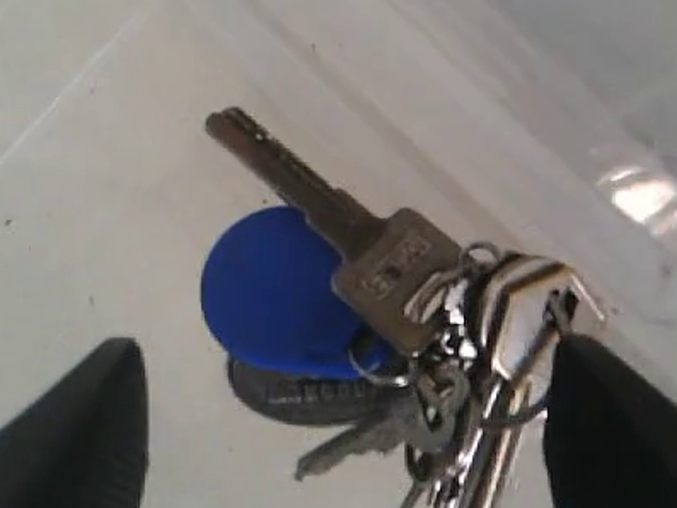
what is distance of point [244, 196] to the camera
=> 0.251 metres.
What is the distance between the camera and point [674, 96]?
=> Estimated at 0.246 metres.
I'm checking: point [509, 57] further than 0.32 metres from the camera? (Y/N)
=> N
